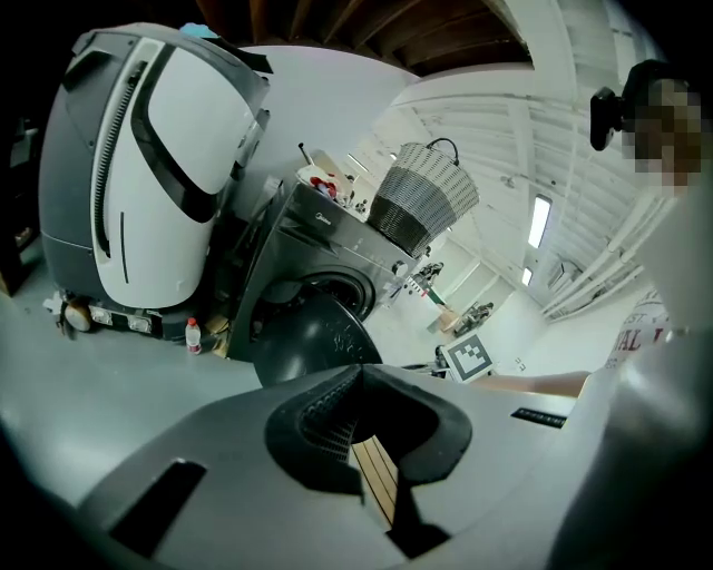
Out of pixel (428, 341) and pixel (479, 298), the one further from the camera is pixel (479, 298).
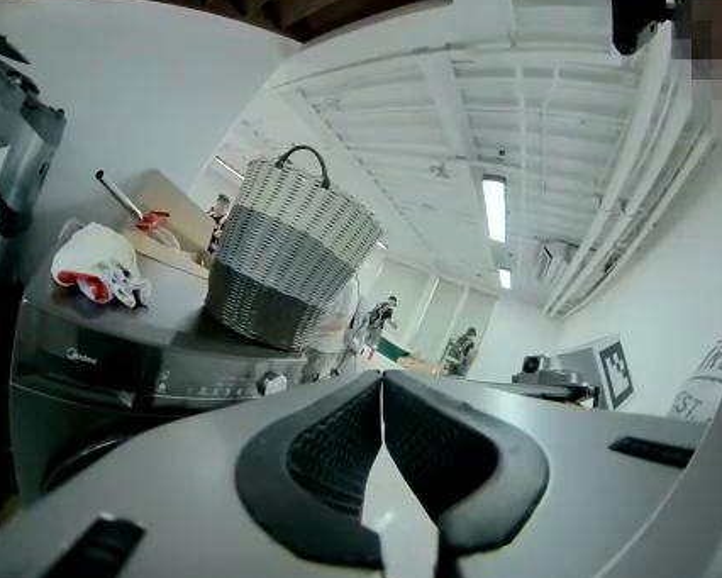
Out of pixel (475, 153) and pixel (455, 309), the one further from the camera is pixel (455, 309).
